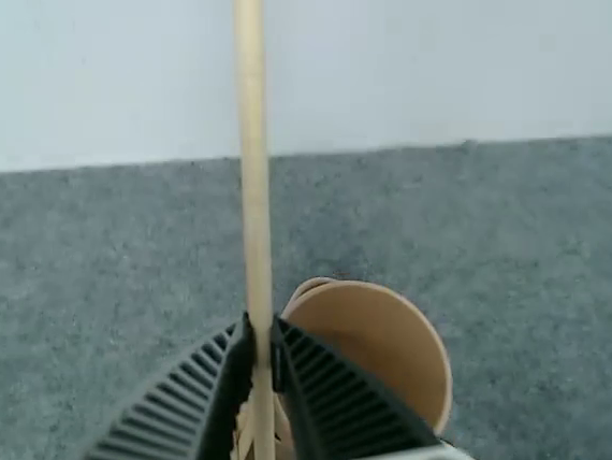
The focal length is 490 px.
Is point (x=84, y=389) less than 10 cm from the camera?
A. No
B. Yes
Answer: A.
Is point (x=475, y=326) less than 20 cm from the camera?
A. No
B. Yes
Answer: A.
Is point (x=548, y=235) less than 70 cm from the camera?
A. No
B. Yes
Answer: B.
